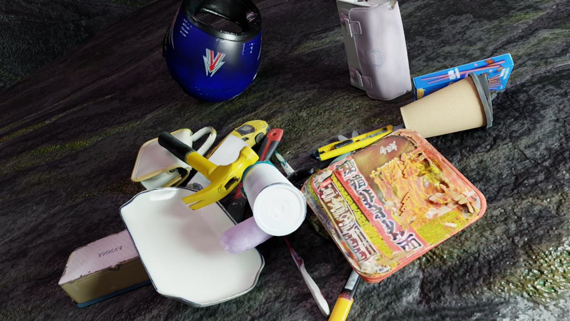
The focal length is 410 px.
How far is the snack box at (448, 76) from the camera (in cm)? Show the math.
Edges: (413, 94), (512, 68)
Real size parallel to the image plane ~ 18.0 cm
Size in pixels = sqrt((512 - 413)**2 + (94 - 68)**2) = 102 px
Distance = focal length * real size / size in pixels = 410 * 18.0 / 102 = 72.4 cm
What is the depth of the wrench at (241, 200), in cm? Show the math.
Edges: (276, 128), (232, 217)
Real size parallel to the image plane ~ 18.1 cm
Size in pixels = sqrt((276 - 232)**2 + (217 - 128)**2) = 99 px
Distance = focal length * real size / size in pixels = 410 * 18.1 / 99 = 75.0 cm
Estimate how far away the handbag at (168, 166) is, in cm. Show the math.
Edges: (131, 180), (216, 131)
Real size parallel to the image plane ~ 20.7 cm
Size in pixels = sqrt((216 - 131)**2 + (180 - 131)**2) = 98 px
Distance = focal length * real size / size in pixels = 410 * 20.7 / 98 = 86.6 cm
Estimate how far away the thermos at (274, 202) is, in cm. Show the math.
Edges: (243, 173), (299, 227)
Real size parallel to the image plane ~ 11.4 cm
Size in pixels = sqrt((299 - 243)**2 + (227 - 173)**2) = 78 px
Distance = focal length * real size / size in pixels = 410 * 11.4 / 78 = 59.9 cm
